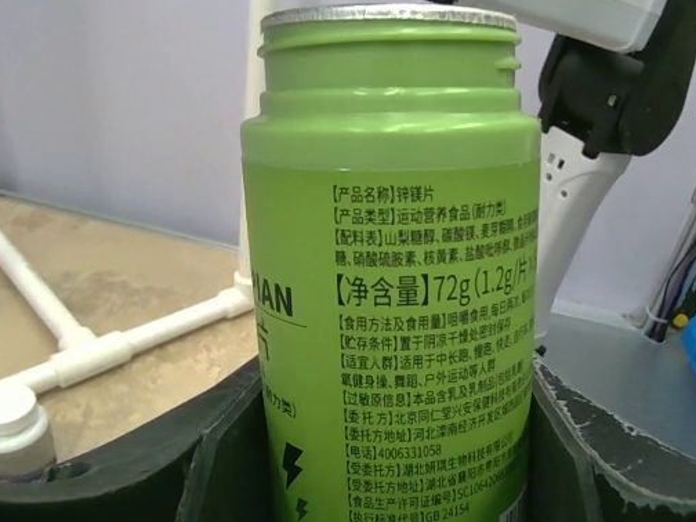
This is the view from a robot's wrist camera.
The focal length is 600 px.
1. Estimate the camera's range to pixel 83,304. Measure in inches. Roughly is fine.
29 inches
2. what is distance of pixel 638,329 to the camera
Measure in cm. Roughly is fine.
81 centimetres
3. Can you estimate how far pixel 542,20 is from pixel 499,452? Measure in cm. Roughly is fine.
28 centimetres
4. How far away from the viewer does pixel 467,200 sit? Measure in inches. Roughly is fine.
3 inches
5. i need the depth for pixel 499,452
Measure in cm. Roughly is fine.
10 centimetres
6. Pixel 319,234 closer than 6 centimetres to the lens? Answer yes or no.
no
